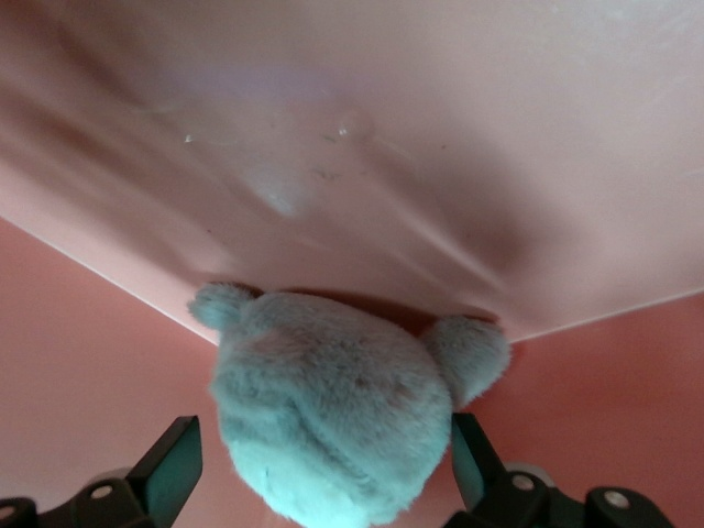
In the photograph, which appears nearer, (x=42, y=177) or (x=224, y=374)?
(x=224, y=374)

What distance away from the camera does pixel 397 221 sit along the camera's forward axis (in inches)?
5.12

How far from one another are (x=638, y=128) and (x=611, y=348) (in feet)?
0.254

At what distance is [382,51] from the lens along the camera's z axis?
0.310 ft

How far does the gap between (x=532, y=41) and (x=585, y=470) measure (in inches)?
4.78

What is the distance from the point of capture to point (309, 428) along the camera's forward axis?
4.49 inches

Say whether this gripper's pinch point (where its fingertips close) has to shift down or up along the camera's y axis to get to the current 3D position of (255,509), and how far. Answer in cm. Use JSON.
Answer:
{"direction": "down", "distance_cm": 6.1}

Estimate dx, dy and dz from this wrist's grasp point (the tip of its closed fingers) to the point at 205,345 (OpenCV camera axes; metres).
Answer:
(-0.066, -0.018, 0.055)

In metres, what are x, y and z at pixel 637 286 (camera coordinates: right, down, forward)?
(0.087, 0.006, 0.130)

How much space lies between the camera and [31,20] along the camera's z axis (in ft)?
0.349

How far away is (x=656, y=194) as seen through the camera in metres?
0.106

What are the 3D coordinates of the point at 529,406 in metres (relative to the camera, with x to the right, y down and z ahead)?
(0.063, 0.051, 0.152)

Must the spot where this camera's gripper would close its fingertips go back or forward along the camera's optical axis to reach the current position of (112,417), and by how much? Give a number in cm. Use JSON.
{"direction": "forward", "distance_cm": 1.9}

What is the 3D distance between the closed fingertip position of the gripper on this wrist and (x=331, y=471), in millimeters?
52

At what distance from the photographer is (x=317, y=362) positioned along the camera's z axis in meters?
0.120

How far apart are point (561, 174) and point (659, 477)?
0.286 feet

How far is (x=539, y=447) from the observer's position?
0.466ft

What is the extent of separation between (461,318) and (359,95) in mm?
84

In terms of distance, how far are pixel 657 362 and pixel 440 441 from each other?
2.79 inches

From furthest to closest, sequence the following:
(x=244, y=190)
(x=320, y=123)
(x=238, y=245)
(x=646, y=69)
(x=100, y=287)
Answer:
(x=100, y=287)
(x=238, y=245)
(x=244, y=190)
(x=320, y=123)
(x=646, y=69)

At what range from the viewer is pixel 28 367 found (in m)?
0.169

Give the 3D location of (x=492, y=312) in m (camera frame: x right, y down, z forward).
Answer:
(0.049, 0.017, 0.153)

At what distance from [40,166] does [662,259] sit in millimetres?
201

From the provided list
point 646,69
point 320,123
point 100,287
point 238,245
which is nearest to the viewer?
point 646,69

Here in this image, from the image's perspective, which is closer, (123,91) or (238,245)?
(123,91)

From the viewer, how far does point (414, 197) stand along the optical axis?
12.2 centimetres

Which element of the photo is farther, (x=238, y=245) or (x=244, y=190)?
(x=238, y=245)
